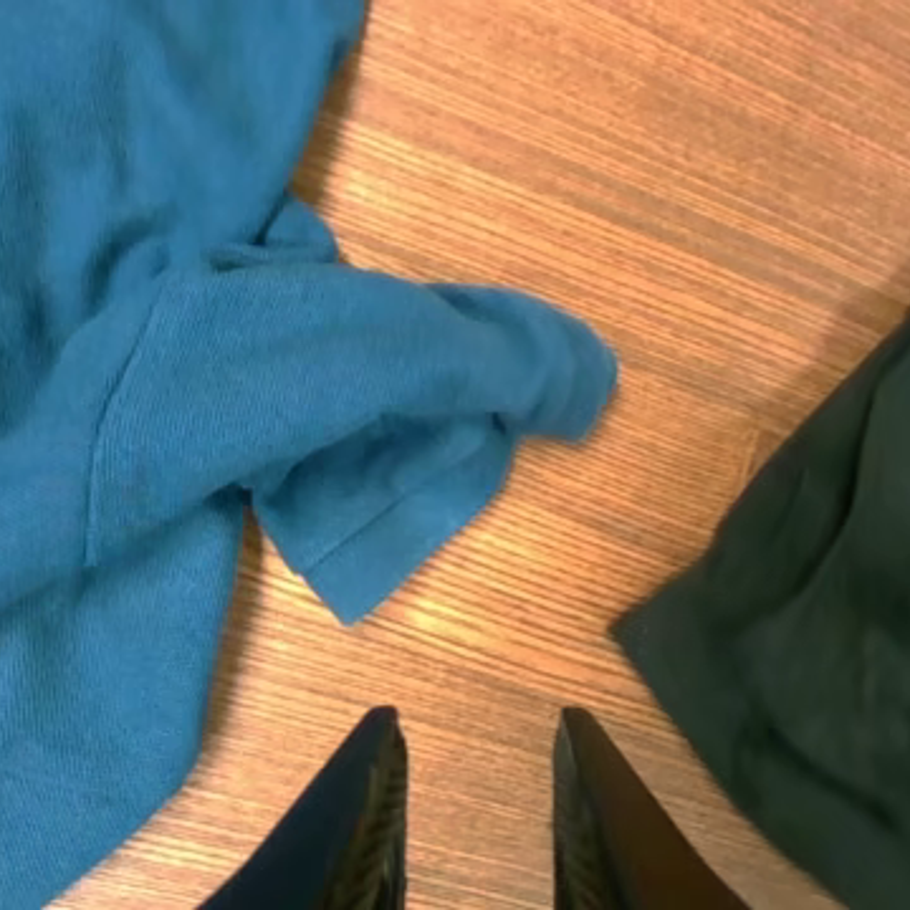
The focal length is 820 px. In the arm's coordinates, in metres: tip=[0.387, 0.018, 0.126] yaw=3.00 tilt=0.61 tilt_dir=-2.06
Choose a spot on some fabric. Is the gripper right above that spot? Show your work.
Fabric: pixel (39, 350)
Going straight down, the gripper lands at: (365, 628)
Offset right in the picture ≈ -0.085 m
Offset up in the picture ≈ 0.070 m
Picture right, in the arm's axes = (cos(yaw), sin(yaw)) = (cos(3.00), sin(3.00)) = (-0.990, 0.141)
Picture up, in the arm's axes = (-sin(yaw), cos(yaw)) = (-0.141, -0.990)
Move = offset right × picture right + offset up × picture up = -0.085 × (-0.990, 0.141) + 0.070 × (-0.141, -0.990) = (0.074, -0.081) m
New position = tip + move = (0.387, 0.018) + (0.074, -0.081) = (0.461, -0.063) m
Length of the move = √(0.074² + (-0.081)²) = 0.110 m
Lined up (within 0.02 m)? 0.110 ≥ 0.02, so no
